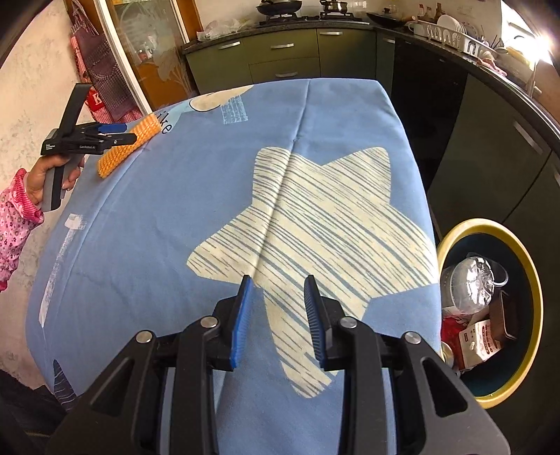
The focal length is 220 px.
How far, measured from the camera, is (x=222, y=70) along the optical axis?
1.146 m

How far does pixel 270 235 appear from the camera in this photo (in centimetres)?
17.0

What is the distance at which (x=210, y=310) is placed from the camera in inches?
5.65

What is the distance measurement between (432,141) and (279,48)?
1.068 meters

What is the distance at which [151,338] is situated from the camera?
0.210 feet

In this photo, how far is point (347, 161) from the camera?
0.663 feet

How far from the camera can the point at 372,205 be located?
0.170m

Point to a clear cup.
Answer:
[469, 284]

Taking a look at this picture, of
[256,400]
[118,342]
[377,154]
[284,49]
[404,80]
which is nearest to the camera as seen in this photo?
[256,400]

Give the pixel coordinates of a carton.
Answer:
(480, 340)

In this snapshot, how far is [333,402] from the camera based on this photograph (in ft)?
0.319

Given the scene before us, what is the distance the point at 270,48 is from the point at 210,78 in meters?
0.468

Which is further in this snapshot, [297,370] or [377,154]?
[377,154]

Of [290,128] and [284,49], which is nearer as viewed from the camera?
[290,128]

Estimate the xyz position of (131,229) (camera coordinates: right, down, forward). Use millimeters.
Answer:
(-167, 0, 204)

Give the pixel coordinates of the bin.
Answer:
(525, 298)

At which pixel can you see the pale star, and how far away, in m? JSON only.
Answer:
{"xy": [315, 228], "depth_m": 0.167}

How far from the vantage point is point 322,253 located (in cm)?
15.4

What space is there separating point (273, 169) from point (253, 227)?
70mm

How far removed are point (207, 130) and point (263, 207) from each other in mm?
187

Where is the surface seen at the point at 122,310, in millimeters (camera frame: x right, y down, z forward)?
(-145, 76, 152)
